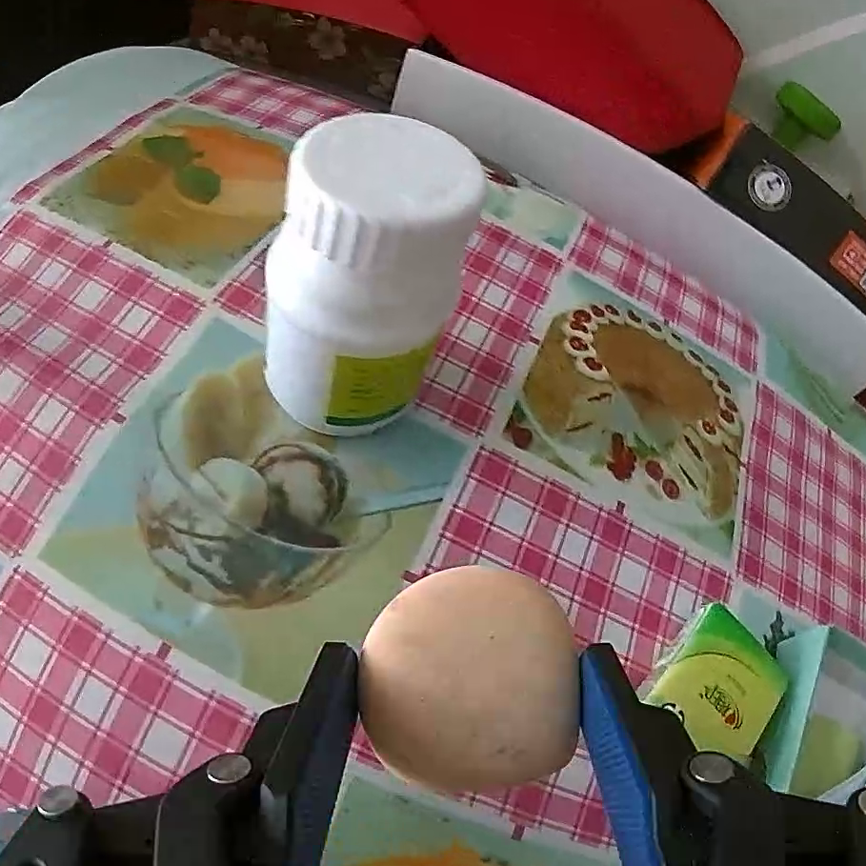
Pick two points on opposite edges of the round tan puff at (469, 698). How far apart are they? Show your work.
Real size ~ 4.6 cm
Opposite edges: (469, 567), (469, 790)
Size in pixels = 790 - 567 = 223 px
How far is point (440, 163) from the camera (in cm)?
12.8
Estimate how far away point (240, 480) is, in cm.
18.7
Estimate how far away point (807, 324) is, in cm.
34.1
